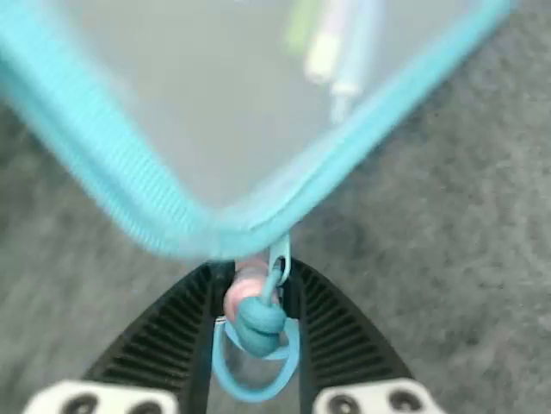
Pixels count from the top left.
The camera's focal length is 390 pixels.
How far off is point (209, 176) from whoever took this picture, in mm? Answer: 172 mm
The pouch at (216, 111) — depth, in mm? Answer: 174 mm
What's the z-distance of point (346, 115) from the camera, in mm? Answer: 193 mm
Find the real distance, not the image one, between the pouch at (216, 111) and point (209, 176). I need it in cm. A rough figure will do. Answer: 3 cm
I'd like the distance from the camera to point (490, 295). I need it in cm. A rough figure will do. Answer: 20 cm
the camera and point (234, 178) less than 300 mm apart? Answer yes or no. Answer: yes
